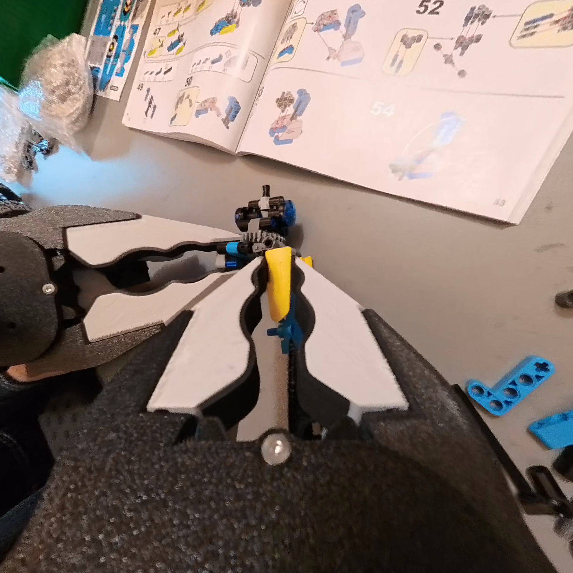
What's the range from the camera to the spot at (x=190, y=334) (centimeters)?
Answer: 8.3cm
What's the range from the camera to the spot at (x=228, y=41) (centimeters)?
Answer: 18.7cm
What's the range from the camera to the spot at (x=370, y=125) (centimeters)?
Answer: 15.1cm
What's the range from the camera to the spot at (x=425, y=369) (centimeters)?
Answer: 7.3cm
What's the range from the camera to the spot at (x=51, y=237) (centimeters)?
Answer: 14.0cm
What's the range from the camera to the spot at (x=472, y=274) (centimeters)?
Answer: 12.9cm
